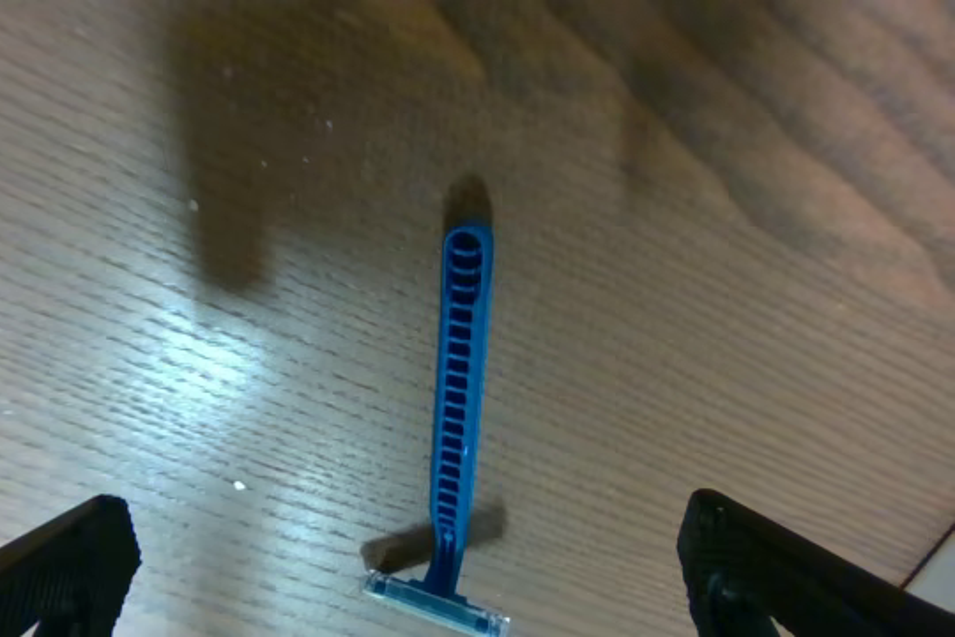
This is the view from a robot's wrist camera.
the blue razor near (427, 598) separation from fingertips: 84 mm
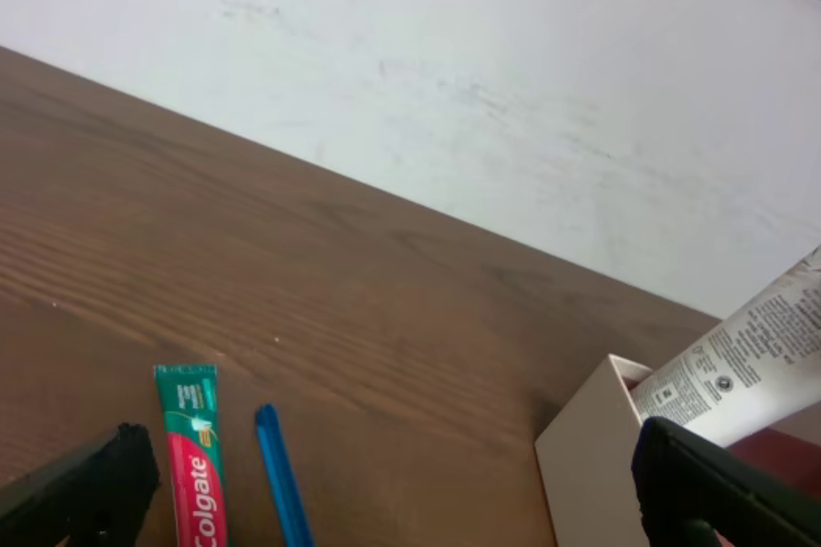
the Colgate toothpaste tube near (186, 382) separation from fingertips: 220 mm
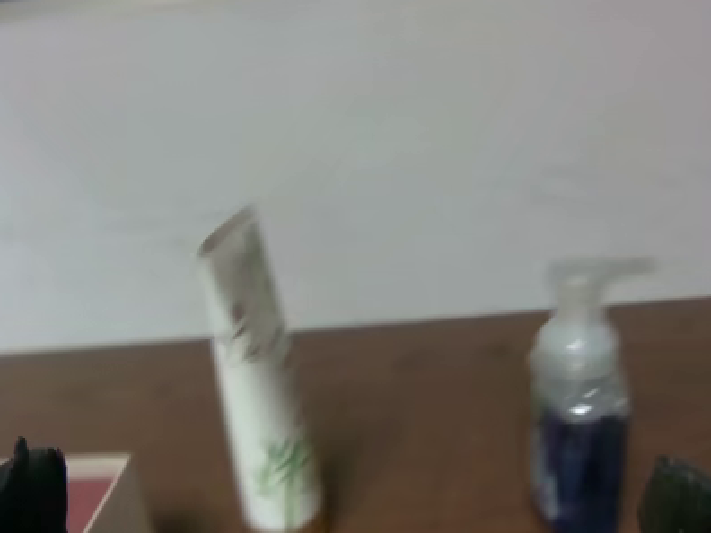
the white Pantene tube near (275, 467) separation from fingertips: 248 mm
